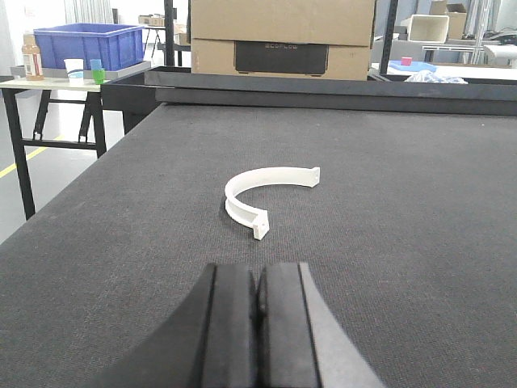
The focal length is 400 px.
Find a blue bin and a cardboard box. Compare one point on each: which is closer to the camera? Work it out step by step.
Blue bin: pixel (115, 44), depth: about 168.7 cm
Cardboard box: pixel (214, 56), depth: about 105.5 cm
Depths: 105.5 < 168.7
Answer: cardboard box
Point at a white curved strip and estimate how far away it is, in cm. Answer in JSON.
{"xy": [248, 216], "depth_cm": 45.3}
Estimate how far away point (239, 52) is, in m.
1.050
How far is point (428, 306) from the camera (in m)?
0.343
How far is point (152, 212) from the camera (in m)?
0.493
